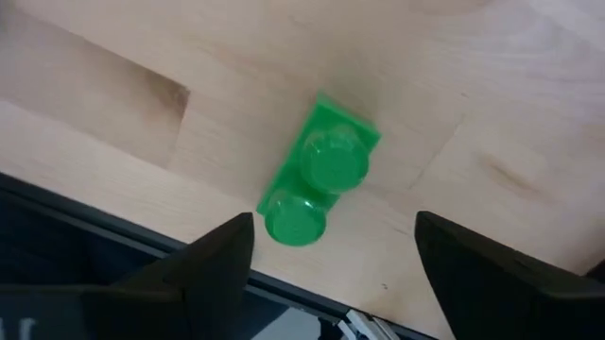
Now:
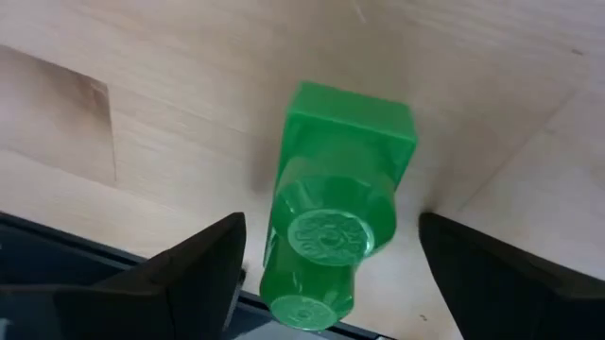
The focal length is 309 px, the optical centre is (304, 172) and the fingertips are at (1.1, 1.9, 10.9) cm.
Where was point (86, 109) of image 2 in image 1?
[168, 106]
